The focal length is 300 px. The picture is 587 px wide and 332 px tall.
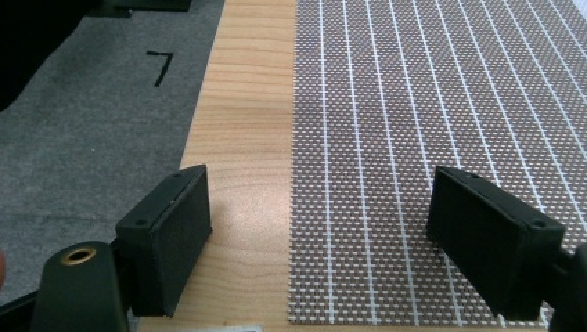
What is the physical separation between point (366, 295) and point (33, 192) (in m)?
1.01

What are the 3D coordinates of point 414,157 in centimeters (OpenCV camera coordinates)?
(4.7, -0.4, 11.7)

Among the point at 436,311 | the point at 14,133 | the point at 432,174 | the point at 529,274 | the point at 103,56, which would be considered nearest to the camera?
the point at 529,274

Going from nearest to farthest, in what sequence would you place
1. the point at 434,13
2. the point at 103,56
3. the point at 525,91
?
the point at 525,91 < the point at 434,13 < the point at 103,56

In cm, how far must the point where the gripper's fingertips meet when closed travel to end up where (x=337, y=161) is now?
1.2

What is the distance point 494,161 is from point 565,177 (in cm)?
2.6

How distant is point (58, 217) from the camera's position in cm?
76.8

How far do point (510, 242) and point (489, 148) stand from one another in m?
0.07

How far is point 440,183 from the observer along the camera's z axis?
0.277ft

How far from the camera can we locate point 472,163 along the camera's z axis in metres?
0.12

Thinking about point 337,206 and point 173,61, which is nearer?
point 337,206

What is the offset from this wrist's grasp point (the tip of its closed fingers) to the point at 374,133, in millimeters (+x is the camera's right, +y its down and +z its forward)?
(23, -21, 8)

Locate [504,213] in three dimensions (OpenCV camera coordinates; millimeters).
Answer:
(45, 10, 63)

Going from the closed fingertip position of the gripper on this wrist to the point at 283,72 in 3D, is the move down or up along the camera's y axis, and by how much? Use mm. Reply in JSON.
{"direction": "up", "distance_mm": 50}

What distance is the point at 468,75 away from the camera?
138 millimetres

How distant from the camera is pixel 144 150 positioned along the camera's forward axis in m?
0.87

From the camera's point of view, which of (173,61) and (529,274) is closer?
(529,274)

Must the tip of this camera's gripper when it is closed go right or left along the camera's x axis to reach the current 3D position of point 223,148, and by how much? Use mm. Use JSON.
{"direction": "left", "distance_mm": 37}

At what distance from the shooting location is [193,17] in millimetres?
1167

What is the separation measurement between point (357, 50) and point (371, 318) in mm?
116

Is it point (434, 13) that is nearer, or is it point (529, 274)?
point (529, 274)

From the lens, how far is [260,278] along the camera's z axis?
0.10 meters

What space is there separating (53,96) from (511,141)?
1.23 m

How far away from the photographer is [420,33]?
151mm

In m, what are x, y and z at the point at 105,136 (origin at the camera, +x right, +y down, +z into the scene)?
(-0.560, -0.090, 0.891)

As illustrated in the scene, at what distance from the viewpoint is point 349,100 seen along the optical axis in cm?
13.0

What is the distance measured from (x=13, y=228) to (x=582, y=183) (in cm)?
105.0
